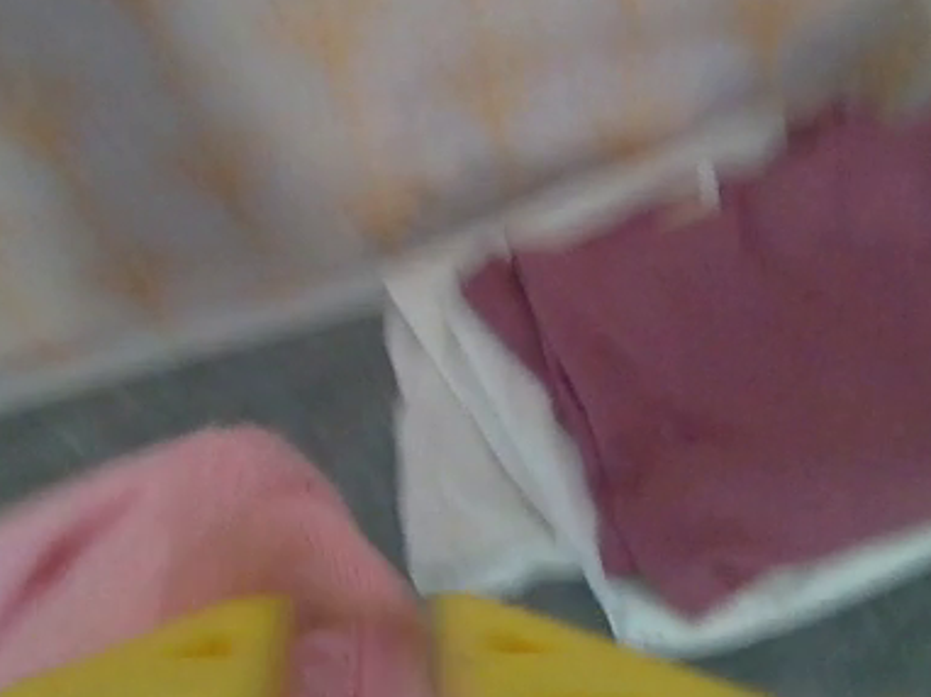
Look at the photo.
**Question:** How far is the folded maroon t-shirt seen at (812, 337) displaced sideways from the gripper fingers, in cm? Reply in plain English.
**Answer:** The left-right offset of the folded maroon t-shirt seen at (812, 337) with respect to the end effector is 19.3 cm to the right.

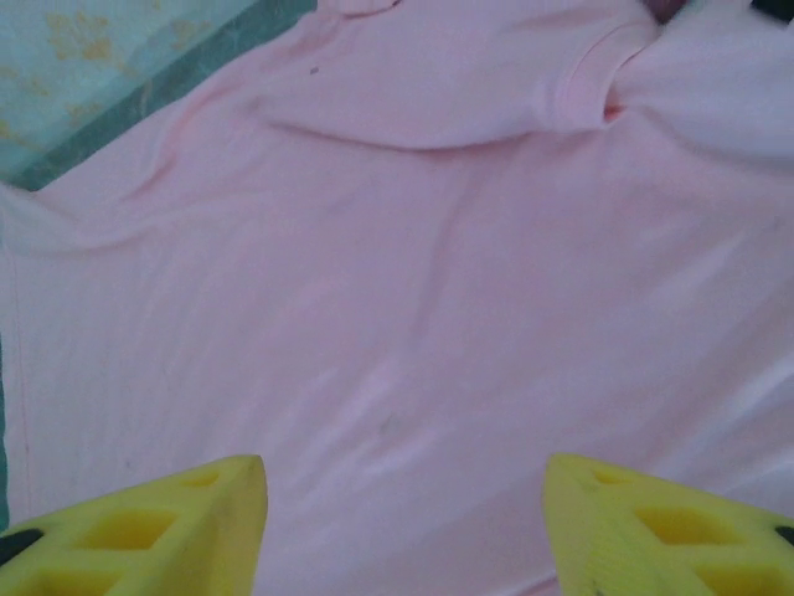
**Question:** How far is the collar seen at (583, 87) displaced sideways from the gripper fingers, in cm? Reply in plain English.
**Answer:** The left-right offset of the collar seen at (583, 87) with respect to the end effector is 9.7 cm to the right.

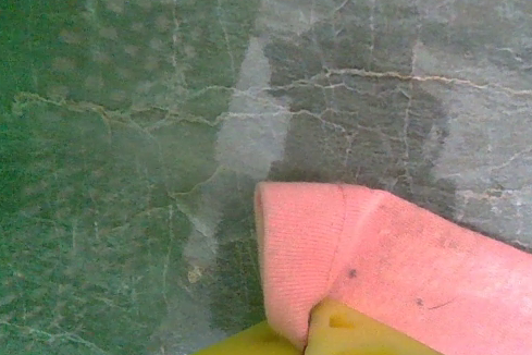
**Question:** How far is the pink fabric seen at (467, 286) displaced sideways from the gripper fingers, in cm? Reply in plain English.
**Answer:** The left-right offset of the pink fabric seen at (467, 286) with respect to the end effector is 3.3 cm to the right.

